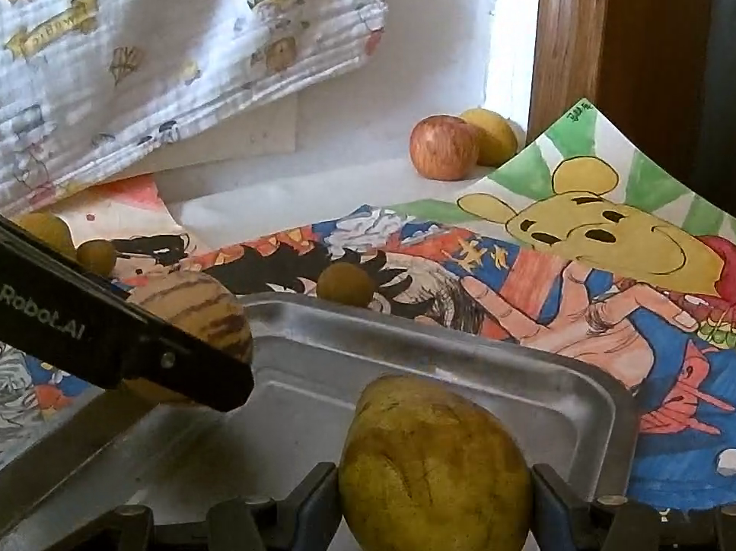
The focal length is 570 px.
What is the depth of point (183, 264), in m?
0.332
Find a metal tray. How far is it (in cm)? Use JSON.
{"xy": [113, 451], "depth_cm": 19.4}
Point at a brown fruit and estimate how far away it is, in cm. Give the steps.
Pixel: (345, 283)
Endpoints: (319, 276), (374, 291)
Span in pixels = √((374 − 319)² + (291 − 276)²) = 57 px
Physical span ≈ 3.0 cm
Depth = focal length × physical span / span in pixels = 570 × 3.0 / 57 = 30.0 cm
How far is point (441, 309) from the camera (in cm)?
29.9
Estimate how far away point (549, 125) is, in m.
0.531
